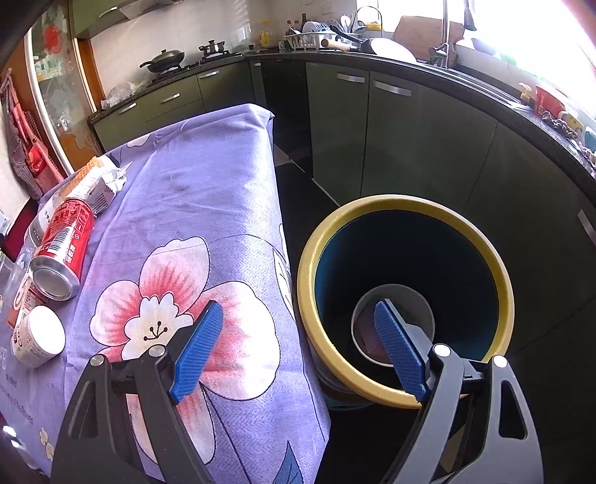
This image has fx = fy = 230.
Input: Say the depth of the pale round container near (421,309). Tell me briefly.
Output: Depth: 31.9 cm.
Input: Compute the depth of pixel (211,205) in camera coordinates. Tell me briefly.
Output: Pixel (211,205) sits about 20.7 cm away.
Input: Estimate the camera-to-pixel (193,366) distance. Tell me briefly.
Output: 7.7 cm or so.
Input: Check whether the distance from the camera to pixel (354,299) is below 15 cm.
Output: No.
